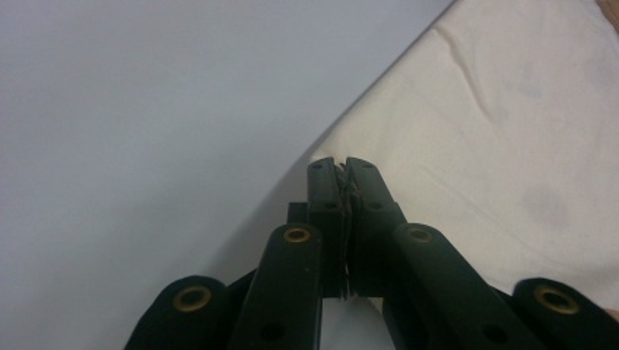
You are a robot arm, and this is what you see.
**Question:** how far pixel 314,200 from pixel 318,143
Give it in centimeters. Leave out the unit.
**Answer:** 6.4

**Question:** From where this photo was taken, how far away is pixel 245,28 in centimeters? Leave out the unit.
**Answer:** 18.2

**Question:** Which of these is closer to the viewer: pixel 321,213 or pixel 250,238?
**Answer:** pixel 321,213

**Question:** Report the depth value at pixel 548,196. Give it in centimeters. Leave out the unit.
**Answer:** 15.4

